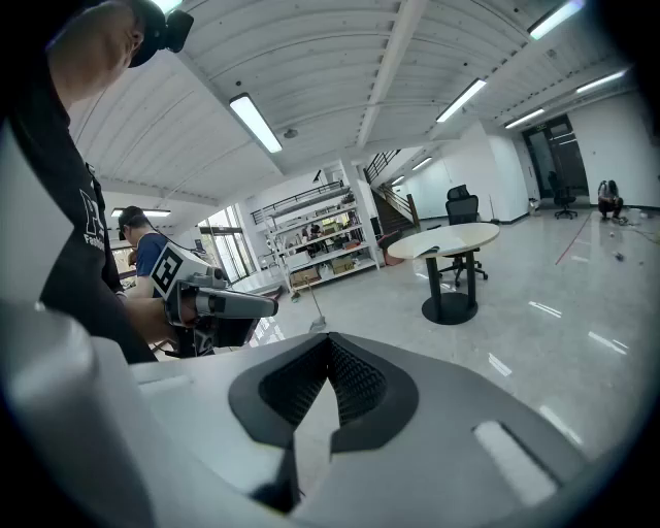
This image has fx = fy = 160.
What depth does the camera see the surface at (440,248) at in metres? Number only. 0.90
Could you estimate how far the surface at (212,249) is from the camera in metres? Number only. 5.48
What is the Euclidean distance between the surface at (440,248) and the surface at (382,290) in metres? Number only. 1.47
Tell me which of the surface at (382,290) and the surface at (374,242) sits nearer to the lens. surface at (382,290)
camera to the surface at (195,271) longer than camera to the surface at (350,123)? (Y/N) N
